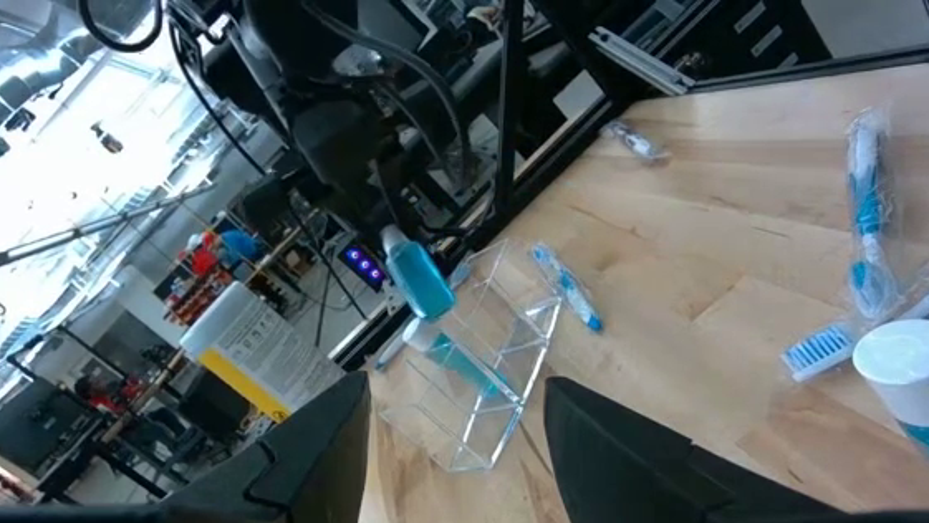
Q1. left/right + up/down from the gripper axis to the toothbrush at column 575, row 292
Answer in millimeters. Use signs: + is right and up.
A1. 101, -60

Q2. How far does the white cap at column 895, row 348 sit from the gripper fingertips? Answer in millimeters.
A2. 142

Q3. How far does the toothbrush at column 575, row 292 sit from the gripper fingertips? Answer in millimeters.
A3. 270

